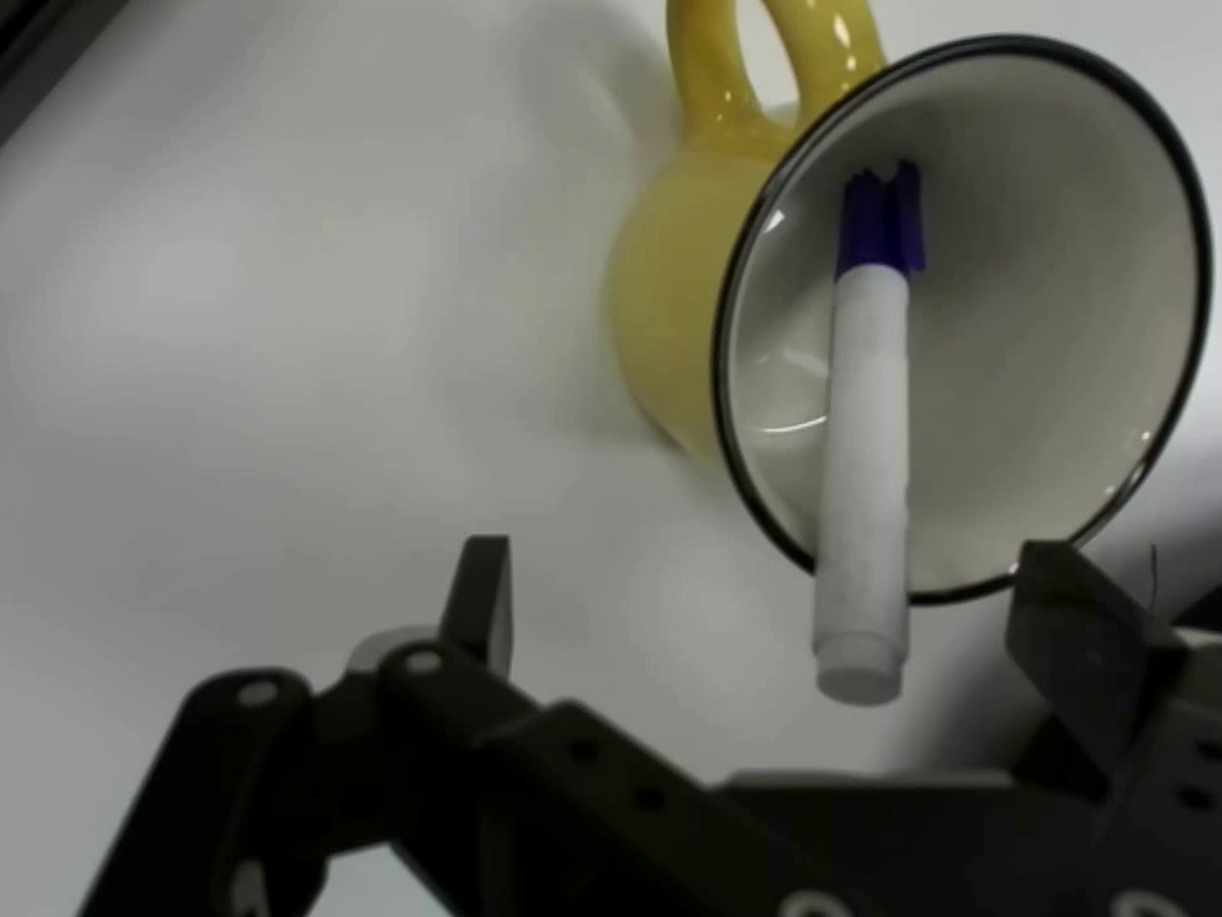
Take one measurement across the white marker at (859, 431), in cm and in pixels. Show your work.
True size ~ 1.4 cm
Edge pixels: (826, 430), (909, 434)
Size in pixels = sqrt((909 - 826)**2 + (434 - 430)**2) = 83 px
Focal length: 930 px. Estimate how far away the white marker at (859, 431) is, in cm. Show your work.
Depth = focal length * true size / size in pixels = 930 * 1.4 / 83 = 15.7 cm
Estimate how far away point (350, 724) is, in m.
0.111
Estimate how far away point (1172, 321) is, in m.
0.164
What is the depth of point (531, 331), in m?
0.230
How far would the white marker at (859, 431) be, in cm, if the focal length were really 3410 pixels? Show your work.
Depth = focal length * true size / size in pixels = 3410 * 1.4 / 83 = 57.5 cm
